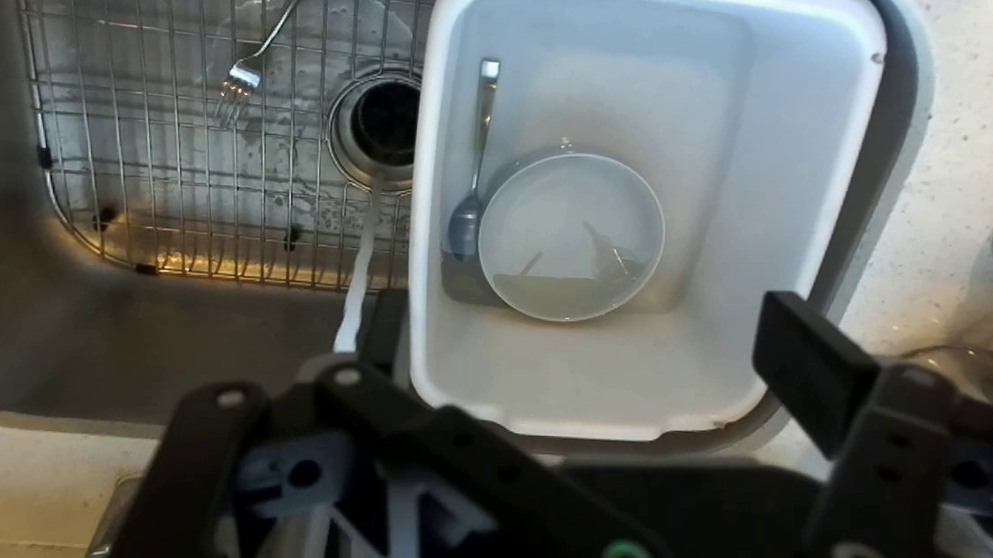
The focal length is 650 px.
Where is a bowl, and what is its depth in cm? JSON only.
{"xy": [570, 235], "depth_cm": 62.9}
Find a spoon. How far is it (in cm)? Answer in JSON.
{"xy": [478, 162], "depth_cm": 62.1}
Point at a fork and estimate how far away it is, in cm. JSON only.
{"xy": [270, 39], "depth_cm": 58.5}
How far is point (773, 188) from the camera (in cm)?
53.9
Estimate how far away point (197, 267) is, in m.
0.690
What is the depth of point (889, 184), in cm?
44.6
